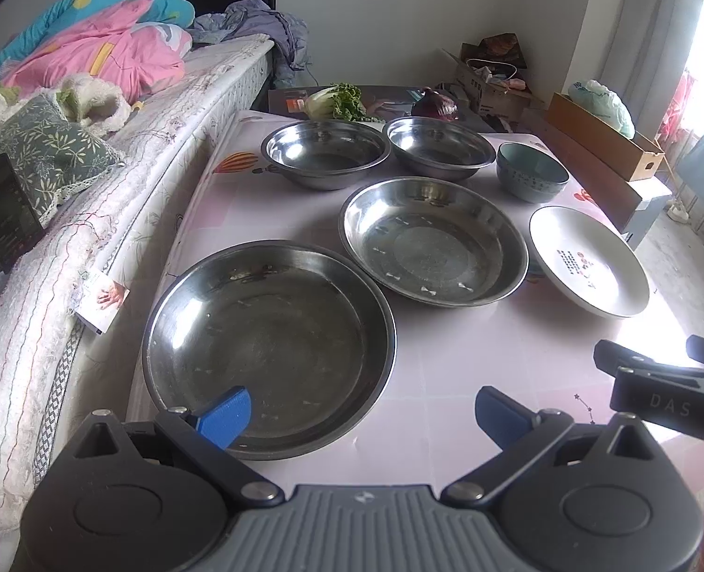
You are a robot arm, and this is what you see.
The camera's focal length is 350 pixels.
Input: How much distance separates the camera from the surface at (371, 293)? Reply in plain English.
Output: The depth of the surface at (371, 293) is 288 mm.
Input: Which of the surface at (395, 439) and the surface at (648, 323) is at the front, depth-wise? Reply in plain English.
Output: Checking the surface at (395, 439) against the surface at (648, 323), the one with less depth is the surface at (395, 439).
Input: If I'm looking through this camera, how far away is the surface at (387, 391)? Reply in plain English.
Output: The distance from the camera to the surface at (387, 391) is 266 mm.
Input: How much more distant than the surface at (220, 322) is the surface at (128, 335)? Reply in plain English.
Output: Along the depth axis, the surface at (128, 335) lies beyond the surface at (220, 322) by 95 mm.
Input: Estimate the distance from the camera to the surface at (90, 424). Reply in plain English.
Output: The range from the camera to the surface at (90, 424) is 71 mm.
